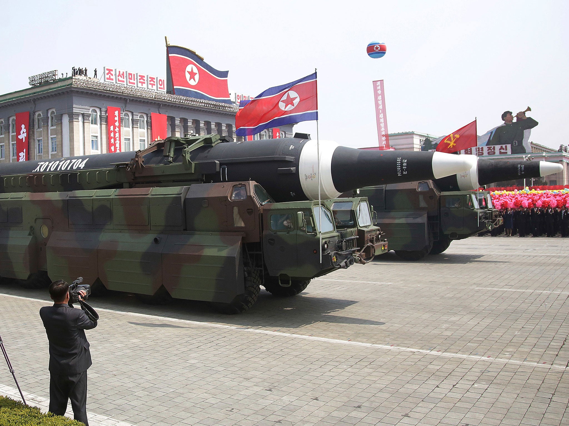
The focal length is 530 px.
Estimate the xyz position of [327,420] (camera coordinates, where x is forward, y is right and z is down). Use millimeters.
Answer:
(5000, 402, 1945)

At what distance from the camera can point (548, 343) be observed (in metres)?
7.43

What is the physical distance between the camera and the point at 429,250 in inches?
671

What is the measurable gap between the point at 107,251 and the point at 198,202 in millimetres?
2254

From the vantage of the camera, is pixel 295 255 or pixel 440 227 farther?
pixel 440 227

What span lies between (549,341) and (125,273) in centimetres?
728

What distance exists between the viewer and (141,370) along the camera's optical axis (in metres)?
6.55

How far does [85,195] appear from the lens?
1107 cm

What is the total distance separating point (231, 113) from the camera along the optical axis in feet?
183

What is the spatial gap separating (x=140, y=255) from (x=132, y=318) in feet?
3.97

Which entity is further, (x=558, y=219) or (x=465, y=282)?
(x=558, y=219)

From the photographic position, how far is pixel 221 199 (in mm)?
9258

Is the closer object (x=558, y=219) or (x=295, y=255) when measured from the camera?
(x=295, y=255)

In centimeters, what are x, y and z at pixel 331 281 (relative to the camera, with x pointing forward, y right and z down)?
(1307, 114, 169)

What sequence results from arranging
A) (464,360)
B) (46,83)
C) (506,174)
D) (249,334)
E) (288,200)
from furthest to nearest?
(46,83) → (506,174) → (288,200) → (249,334) → (464,360)

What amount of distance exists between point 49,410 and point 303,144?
6.50m

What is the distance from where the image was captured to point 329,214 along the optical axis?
30.9 ft

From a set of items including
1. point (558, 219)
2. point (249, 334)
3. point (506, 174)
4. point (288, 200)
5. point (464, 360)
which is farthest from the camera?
point (558, 219)

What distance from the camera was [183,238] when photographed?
9.64m

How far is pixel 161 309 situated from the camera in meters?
10.1

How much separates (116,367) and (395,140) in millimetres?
51268

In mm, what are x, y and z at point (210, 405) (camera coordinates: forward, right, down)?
(5426, -756, 1960)

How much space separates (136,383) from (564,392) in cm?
466
